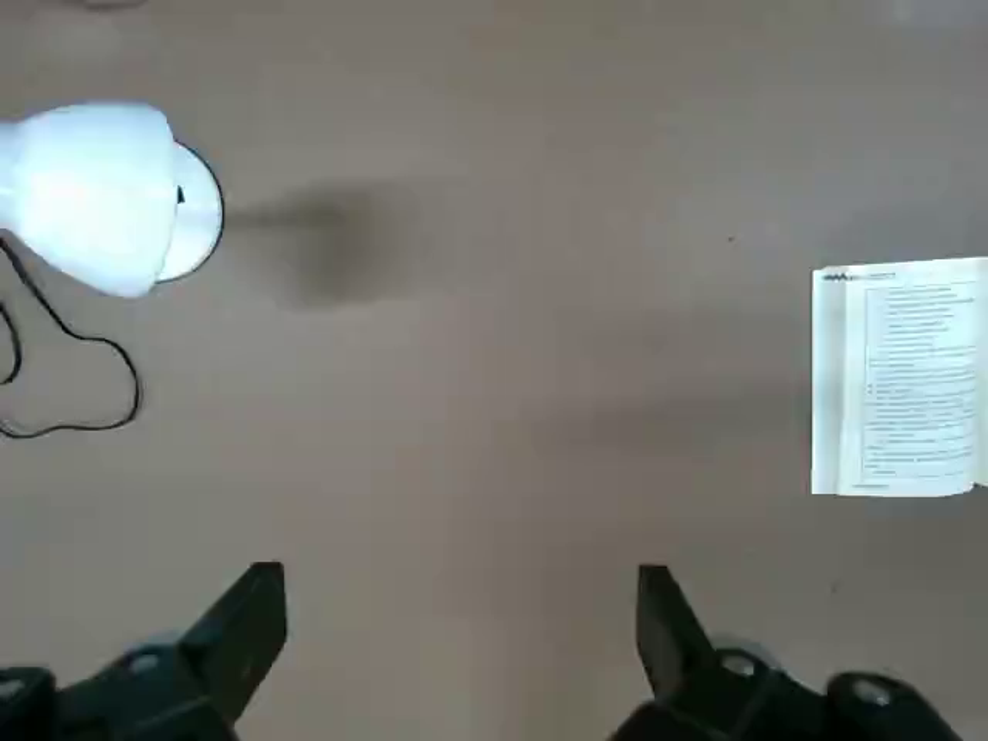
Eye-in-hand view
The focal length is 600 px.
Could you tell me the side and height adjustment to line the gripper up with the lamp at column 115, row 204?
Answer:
Translate 195 mm left and 122 mm up.
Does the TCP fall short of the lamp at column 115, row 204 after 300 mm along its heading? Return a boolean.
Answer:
False
